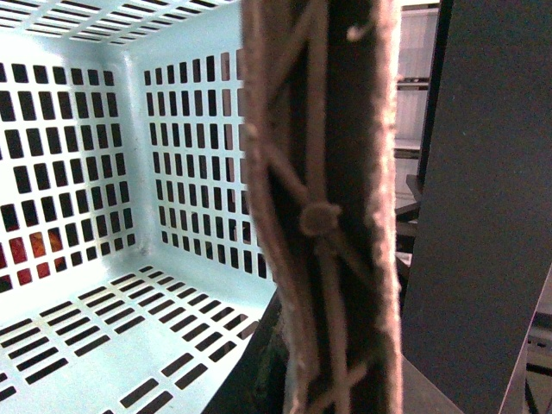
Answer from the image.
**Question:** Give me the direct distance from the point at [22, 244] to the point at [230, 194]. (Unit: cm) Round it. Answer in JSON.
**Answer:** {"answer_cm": 17}

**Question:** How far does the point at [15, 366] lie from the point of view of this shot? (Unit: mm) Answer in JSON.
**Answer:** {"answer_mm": 236}

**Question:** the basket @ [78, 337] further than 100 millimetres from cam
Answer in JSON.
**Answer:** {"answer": true}

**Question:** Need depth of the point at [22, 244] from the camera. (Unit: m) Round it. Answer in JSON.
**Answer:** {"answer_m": 0.27}

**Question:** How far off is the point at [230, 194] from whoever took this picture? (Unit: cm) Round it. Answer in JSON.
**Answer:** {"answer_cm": 29}

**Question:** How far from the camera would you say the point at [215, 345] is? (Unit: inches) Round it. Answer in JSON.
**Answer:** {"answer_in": 10}

